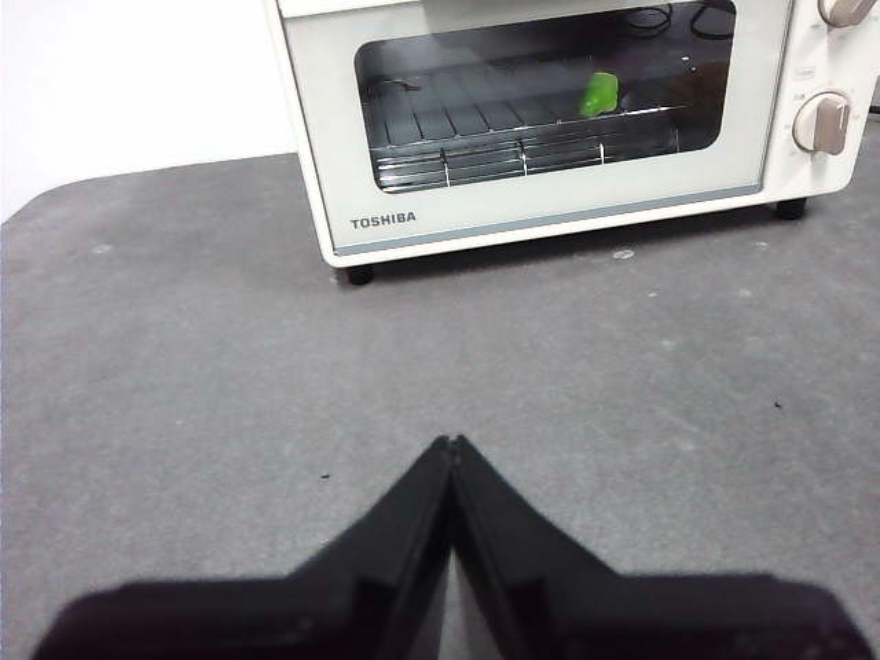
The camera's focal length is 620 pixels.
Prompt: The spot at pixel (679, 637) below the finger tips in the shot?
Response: yes

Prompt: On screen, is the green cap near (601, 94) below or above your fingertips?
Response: above

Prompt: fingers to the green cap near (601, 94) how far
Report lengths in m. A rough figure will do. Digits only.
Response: 0.32

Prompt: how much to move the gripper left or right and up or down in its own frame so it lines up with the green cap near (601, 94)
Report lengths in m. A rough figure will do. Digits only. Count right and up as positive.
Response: (0.09, 0.07)

